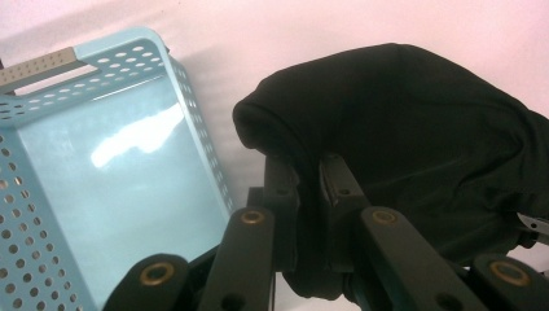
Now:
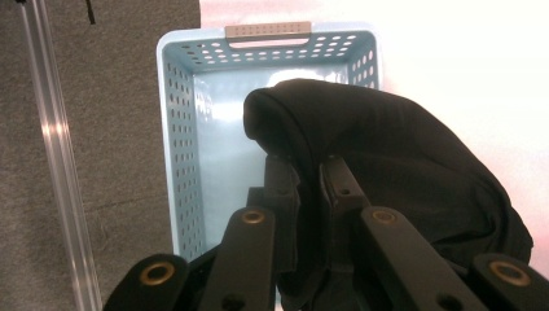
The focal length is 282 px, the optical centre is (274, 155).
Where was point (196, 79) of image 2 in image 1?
[22, 135]
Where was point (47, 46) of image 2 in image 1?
out of view
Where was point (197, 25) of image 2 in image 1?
hidden
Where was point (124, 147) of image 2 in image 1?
hidden
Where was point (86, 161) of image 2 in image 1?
hidden
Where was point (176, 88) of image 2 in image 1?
out of view
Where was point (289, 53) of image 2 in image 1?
[97, 81]
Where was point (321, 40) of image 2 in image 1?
[108, 62]
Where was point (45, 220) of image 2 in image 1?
hidden
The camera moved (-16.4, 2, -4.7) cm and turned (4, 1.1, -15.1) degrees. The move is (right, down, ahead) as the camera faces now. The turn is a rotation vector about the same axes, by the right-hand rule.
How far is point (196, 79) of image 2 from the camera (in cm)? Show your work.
Match in image 1: (22, 135)
Lens distortion: small
Corrected for the turn = (22, 135) rotated by (-4, -1.1, 15.1) degrees = (26, 88)
Parallax in x = 26 − 196 = -170 px
Pixels from centre = 26 − 274 = -248 px
Depth = (focal length × move right − pixels from centre × move ahead) / parallax = (282 × (-16.4) − (-248) × (-4.7)) / (-170) = (-4624.8 − 1165.6) / (-170) = -5790.4 / (-170) = 34.1 cm
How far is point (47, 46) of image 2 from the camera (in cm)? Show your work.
Match in image 1: out of view, so can't triangulate
Estimated depth ≈ 95.7 cm
